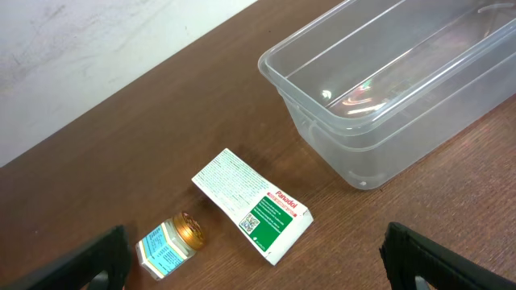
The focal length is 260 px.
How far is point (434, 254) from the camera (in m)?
0.07
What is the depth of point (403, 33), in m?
0.30
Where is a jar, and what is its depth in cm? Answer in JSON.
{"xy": [172, 242], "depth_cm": 22.3}
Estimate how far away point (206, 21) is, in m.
0.57
